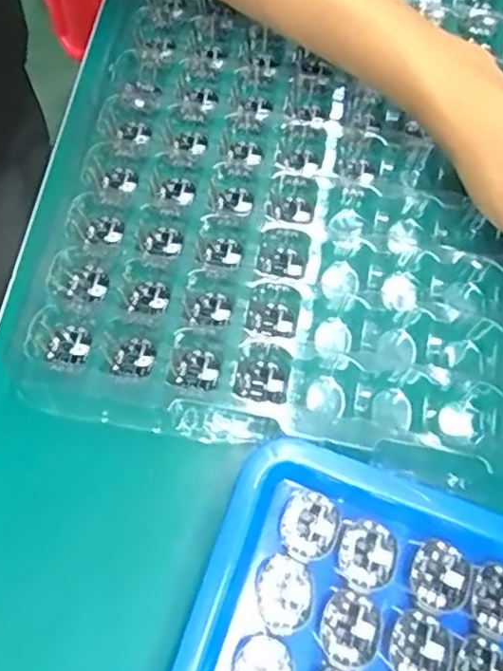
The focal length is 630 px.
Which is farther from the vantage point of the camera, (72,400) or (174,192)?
(174,192)

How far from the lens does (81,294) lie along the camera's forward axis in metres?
0.32

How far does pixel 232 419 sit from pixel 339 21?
204 mm

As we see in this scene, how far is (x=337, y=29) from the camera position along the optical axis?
30.7 cm

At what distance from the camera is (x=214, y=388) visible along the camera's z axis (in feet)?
1.02

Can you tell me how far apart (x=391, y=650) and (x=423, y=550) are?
0.04m

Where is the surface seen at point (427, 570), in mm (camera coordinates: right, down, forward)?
(76, 100, 294)

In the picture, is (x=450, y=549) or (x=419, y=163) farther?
(x=419, y=163)

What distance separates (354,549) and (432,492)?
0.04 m

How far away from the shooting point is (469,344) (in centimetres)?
32.8

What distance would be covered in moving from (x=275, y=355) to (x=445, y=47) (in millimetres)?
176

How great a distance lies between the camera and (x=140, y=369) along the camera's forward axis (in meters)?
0.31

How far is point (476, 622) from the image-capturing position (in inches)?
11.35

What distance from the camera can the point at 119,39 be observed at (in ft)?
1.16

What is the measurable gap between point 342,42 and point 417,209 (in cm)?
9.7

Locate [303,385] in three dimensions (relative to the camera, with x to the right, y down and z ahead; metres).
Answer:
(0.025, 0.023, 0.316)

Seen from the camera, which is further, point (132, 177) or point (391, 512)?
point (132, 177)

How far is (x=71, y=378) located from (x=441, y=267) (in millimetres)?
194

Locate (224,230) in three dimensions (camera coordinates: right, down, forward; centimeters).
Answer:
(-1.5, -5.7, 33.4)

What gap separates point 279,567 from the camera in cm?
29.2

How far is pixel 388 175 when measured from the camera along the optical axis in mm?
341
